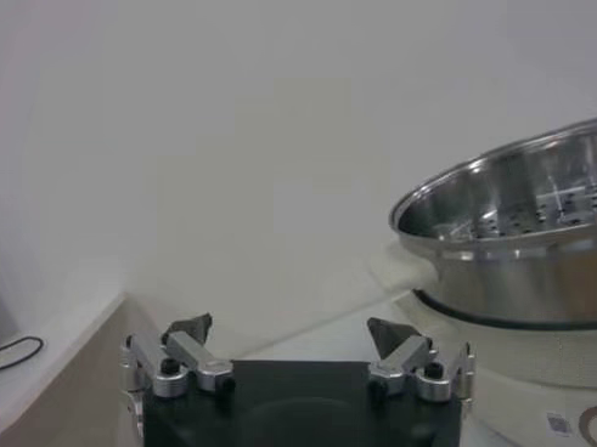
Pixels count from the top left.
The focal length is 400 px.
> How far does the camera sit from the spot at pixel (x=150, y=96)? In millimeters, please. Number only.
640
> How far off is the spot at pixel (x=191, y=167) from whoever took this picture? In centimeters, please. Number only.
66.9
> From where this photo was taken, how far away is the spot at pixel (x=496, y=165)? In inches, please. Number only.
19.5
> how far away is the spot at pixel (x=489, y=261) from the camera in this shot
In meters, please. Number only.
0.298
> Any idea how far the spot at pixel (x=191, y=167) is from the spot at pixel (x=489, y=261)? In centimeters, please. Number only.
50.6
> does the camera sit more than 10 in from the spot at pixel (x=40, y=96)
yes
